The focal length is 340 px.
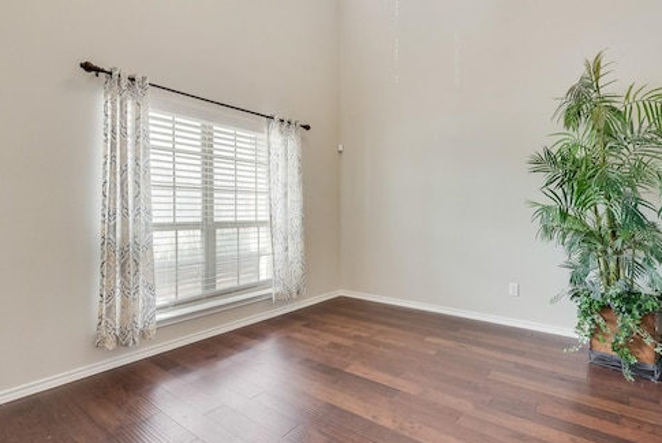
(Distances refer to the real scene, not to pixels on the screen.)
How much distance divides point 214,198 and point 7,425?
1924 mm

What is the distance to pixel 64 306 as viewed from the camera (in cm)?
246

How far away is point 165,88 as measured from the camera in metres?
2.86

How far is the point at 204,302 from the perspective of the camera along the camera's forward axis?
3219 mm

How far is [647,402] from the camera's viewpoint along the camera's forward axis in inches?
74.9

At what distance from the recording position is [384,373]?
2404 mm

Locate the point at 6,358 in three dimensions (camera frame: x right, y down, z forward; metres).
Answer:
(-1.94, 0.82, 2.26)

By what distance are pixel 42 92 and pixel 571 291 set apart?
12.7 feet

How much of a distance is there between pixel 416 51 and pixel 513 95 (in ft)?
4.04

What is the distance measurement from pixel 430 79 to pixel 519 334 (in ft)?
9.02

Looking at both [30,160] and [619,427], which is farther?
[30,160]

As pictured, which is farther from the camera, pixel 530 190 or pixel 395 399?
pixel 530 190

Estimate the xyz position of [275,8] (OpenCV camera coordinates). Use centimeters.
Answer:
(-58, -229, 371)

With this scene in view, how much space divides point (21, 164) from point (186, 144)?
1.07 meters

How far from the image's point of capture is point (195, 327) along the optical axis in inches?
125

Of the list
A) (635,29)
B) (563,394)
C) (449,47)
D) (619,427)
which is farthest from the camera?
(449,47)

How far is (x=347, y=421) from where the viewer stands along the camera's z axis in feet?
6.15

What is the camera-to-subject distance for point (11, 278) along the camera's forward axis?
7.40ft

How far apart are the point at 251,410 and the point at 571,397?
1909 millimetres

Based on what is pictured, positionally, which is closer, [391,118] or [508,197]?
[508,197]

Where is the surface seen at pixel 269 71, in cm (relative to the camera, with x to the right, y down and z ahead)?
(-62, -158, 365)

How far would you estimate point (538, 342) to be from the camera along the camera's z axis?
282 cm

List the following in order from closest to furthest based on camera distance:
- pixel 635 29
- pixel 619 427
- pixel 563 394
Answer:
pixel 619 427 < pixel 563 394 < pixel 635 29
